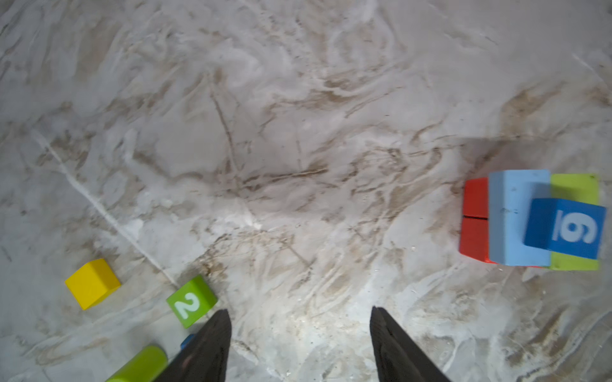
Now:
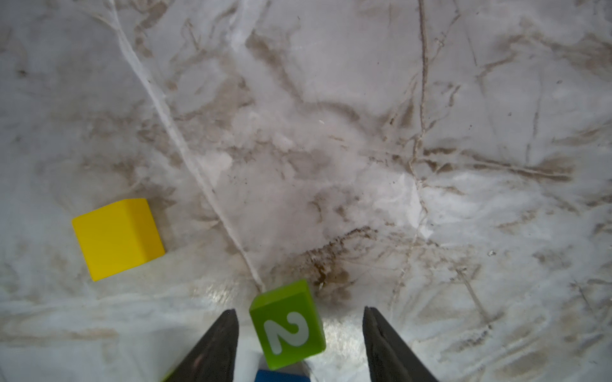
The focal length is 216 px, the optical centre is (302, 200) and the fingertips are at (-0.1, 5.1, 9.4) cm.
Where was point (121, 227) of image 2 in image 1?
[89, 277]
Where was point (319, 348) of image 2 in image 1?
[207, 308]
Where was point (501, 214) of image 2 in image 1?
[296, 202]
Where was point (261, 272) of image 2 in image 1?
[175, 278]
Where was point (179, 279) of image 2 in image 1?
[132, 296]
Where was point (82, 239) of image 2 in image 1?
[73, 291]
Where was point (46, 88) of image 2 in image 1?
[37, 216]
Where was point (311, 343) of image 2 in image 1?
[202, 307]
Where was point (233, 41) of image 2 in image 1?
[126, 158]
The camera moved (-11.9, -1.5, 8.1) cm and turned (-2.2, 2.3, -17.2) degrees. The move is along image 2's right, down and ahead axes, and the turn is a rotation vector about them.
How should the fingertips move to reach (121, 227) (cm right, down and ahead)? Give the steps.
Match in image 1: (89, 277)
Lens distortion: small
Without the rotation = (89, 277) rotated by (2.2, -2.3, 17.2) degrees = (60, 201)
Shift in x = 60 − 121 = -61 px
Pixels from centre = 60 − 302 = -242 px
Depth = (focal length × move right − pixels from centre × move ahead) / shift = (216 × (-11.9) − (-242) × 8.1) / (-61) = (-2570.4 − (-1960.2)) / (-61) = -610.2 / (-61) = 10.0 cm
Right of the camera = (x − centre x) × depth / focal length = (121 − 302) × 10.0 / 216 = -8.4 cm
Down from the camera = (y − centre y) × depth / focal length = (227 − 200) × 10.0 / 216 = 1.2 cm
Offset = (right, down, depth) − fingertips = (-8.4, 1.2, 10.0) − (-0.1, 5.1, 9.4) = (-8.3, -3.9, 0.6) cm
Between the fingers? no
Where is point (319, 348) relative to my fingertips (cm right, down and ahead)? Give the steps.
Match in image 1: (207, 308)
Lens distortion: small
Without the rotation = (207, 308) rotated by (2.2, -2.3, 17.2) degrees = (171, 266)
Shift in x = 171 − 319 = -148 px
Pixels from centre = 171 − 302 = -131 px
Depth = (focal length × move right − pixels from centre × move ahead) / shift = (216 × (-11.9) − (-131) × 8.1) / (-148) = (-2570.4 − (-1061.1)) / (-148) = -1509.3 / (-148) = 10.2 cm
Right of the camera ≈ 0.8 cm
Down from the camera ≈ 6.5 cm
Offset = (right, down, depth) − fingertips = (0.8, 6.5, 10.2) − (-0.1, 5.1, 9.4) = (0.9, 1.4, 0.8) cm
Between the fingers? maybe
